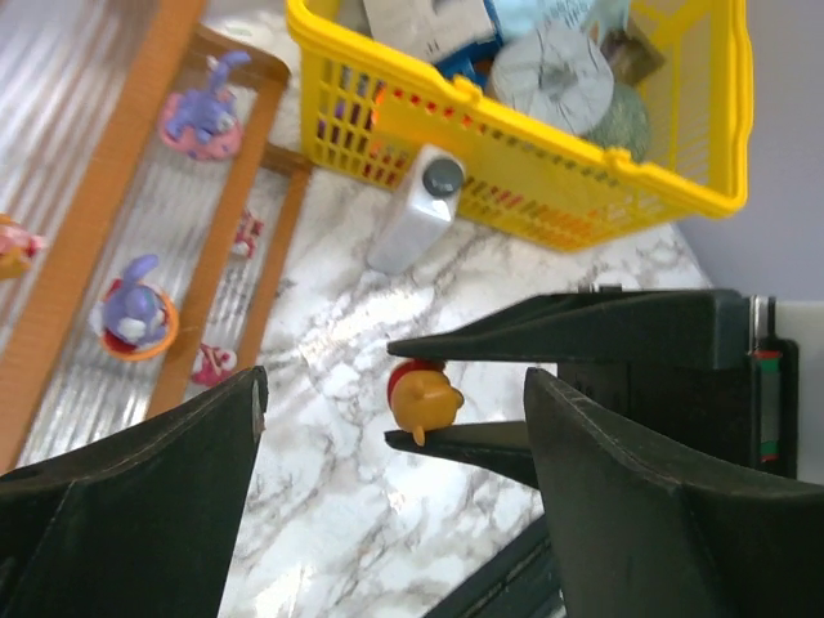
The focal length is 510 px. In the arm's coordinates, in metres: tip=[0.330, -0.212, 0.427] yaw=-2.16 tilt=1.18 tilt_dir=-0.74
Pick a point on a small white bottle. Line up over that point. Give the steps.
Small white bottle: at (425, 200)
Going straight down, the gripper lands at: (277, 438)
Error right in the image ≈ 0.100 m
Error up in the image ≈ 0.200 m
Image right, in the arm's axes = (cos(yaw), sin(yaw)) = (cos(-2.16), sin(-2.16)) = (-0.556, -0.831)
Image up, in the arm's axes = (-sin(yaw), cos(yaw)) = (0.831, -0.556)
Move = error right × image right + error up × image up = 0.100 × (-0.556, -0.831) + 0.200 × (0.831, -0.556) = (0.111, -0.194) m
Target = tip + move = (0.330, -0.212) + (0.111, -0.194) = (0.441, -0.406) m
Distance to move = √(0.111² + (-0.194)²) = 0.224 m
Lined up before moving (within 0.02 m)? 0.224 ≥ 0.02, so no
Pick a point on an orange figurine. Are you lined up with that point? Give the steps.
Orange figurine: at (425, 402)
Going straight down, the gripper lands at: (277, 438)
Error right in the image ≈ 0.020 m
Error up in the image ≈ -0.003 m
Image right, in the arm's axes = (cos(yaw), sin(yaw)) = (cos(-2.16), sin(-2.16)) = (-0.556, -0.831)
Image up, in the arm's axes = (-sin(yaw), cos(yaw)) = (0.831, -0.556)
Move = error right × image right + error up × image up = 0.020 × (-0.556, -0.831) + (-0.003) × (0.831, -0.556) = (-0.014, -0.015) m
Target = tip + move = (0.330, -0.212) + (-0.014, -0.015) = (0.316, -0.227) m
Distance to move = √((-0.014)² + (-0.015)²) = 0.021 m
Lined up (within 0.02 m)? 0.021 ≥ 0.02, so no
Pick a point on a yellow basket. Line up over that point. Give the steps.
Yellow basket: at (542, 186)
Going straight down, the gripper lands at: (277, 438)
Error right in the image ≈ 0.235 m
Error up in the image ≈ 0.250 m
Image right, in the arm's axes = (cos(yaw), sin(yaw)) = (cos(-2.16), sin(-2.16)) = (-0.556, -0.831)
Image up, in the arm's axes = (-sin(yaw), cos(yaw)) = (0.831, -0.556)
Move = error right × image right + error up × image up = 0.235 × (-0.556, -0.831) + 0.250 × (0.831, -0.556) = (0.077, -0.334) m
Target = tip + move = (0.330, -0.212) + (0.077, -0.334) = (0.407, -0.546) m
Distance to move = √(0.077² + (-0.334)²) = 0.343 m
Lined up before moving (within 0.02 m)? 0.343 ≥ 0.02, so no
